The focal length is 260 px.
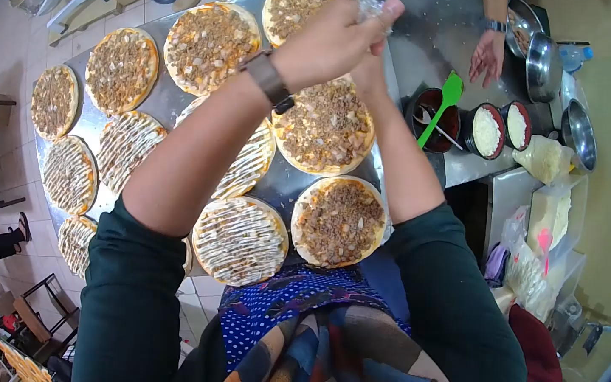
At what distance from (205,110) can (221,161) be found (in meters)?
0.043

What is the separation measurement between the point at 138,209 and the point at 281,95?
5.97 inches

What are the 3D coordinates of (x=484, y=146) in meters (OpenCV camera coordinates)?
(0.464, -0.099, 0.546)

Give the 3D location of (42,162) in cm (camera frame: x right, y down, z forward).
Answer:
(-69.9, -5.3, 42.3)

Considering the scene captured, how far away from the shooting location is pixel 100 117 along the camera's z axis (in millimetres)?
439

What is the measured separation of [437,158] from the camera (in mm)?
576

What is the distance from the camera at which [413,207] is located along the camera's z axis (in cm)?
33.2

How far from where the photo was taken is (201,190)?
0.673 feet

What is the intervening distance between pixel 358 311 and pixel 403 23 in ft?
2.109

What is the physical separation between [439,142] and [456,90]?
0.417 feet

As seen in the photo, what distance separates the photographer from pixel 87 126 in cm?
44.0

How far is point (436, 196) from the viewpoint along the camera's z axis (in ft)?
1.074

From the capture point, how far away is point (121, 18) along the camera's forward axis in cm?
99.5

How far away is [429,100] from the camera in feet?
1.816

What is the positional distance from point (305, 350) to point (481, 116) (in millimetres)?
646

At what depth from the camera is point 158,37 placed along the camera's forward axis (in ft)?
1.384

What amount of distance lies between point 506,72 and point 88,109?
1208 mm

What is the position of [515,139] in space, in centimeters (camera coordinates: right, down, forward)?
(60.2, -12.1, 54.6)
